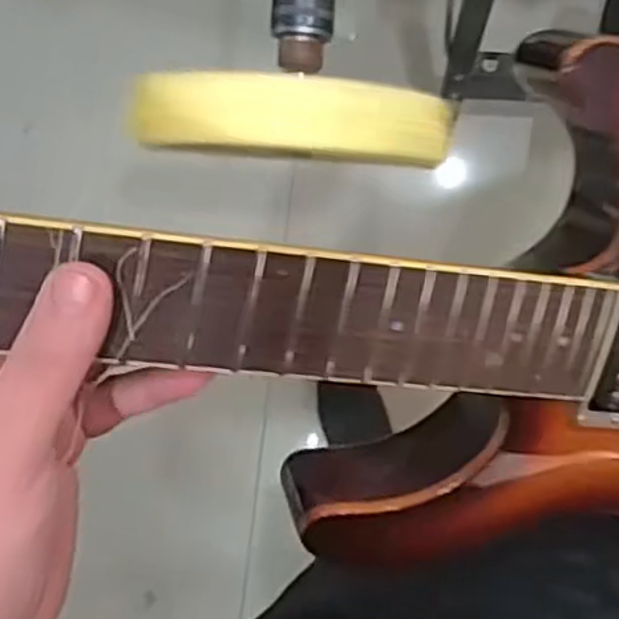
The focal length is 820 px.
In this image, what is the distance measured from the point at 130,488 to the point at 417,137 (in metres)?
1.098

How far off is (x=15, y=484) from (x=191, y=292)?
83 millimetres

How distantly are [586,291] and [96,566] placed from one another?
1.289 metres

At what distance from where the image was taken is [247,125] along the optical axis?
0.453m

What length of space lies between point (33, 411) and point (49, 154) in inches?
47.08

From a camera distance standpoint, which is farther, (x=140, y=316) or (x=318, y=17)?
(x=318, y=17)

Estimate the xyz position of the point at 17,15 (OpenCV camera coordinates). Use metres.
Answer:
(-0.482, -0.490, 1.361)

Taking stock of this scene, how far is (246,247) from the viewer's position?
305 millimetres

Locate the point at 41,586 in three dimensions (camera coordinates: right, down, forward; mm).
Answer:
(-91, 94, 306)

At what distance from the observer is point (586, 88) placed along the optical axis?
343 millimetres

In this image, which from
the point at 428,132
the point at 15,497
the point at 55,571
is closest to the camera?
the point at 15,497

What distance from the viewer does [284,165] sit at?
130.7 centimetres

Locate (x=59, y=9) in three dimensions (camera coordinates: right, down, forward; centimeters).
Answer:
(-41.3, -49.8, 135.1)

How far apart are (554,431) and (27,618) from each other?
0.231 metres

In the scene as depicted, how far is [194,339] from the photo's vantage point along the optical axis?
31.1 cm

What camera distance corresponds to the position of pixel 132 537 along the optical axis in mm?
1460

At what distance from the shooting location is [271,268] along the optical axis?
308 mm

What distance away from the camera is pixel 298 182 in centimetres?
132.6

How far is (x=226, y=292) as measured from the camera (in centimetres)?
30.8

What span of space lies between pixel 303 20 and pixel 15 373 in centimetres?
31.8

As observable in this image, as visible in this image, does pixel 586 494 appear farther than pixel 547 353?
Yes

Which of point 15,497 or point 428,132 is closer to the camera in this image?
point 15,497

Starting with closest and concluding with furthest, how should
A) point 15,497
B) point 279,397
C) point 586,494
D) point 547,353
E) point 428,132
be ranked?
point 15,497 → point 547,353 → point 586,494 → point 428,132 → point 279,397
